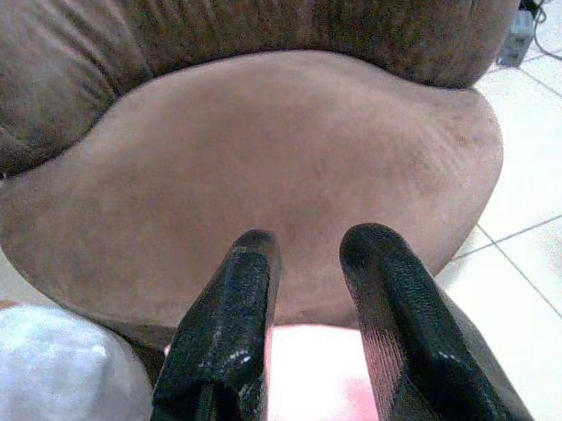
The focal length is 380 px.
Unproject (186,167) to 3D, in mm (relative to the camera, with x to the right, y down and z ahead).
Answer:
(-127, -57, 502)

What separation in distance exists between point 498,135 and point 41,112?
0.693 m

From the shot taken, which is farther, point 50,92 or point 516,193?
point 516,193

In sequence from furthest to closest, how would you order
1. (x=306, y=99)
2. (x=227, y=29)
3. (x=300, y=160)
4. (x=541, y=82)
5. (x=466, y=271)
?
1. (x=541, y=82)
2. (x=466, y=271)
3. (x=227, y=29)
4. (x=306, y=99)
5. (x=300, y=160)

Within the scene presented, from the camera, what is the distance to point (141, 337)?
0.473 metres

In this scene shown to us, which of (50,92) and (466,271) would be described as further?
(466,271)

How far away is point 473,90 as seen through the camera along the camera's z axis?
2.128 feet

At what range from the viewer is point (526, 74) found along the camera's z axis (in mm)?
1247

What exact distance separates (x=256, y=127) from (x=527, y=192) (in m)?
0.790

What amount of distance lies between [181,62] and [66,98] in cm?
22.5

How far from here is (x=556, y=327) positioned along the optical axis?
74.3 cm

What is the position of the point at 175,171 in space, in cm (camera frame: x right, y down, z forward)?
(-14.1, -5.2, 50.1)

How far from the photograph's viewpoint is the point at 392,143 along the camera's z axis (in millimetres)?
518

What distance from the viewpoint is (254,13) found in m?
0.680

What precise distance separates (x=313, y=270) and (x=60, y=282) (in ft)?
1.020

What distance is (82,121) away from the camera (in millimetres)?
615

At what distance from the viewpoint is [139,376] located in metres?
0.493

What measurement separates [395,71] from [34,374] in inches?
26.79

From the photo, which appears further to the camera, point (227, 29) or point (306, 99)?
point (227, 29)

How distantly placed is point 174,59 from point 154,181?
328 mm

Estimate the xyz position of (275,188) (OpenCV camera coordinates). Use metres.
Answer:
(-0.007, -0.027, 0.474)

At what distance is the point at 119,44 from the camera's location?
25.05 inches

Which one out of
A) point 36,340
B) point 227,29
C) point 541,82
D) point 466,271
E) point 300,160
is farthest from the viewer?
point 541,82
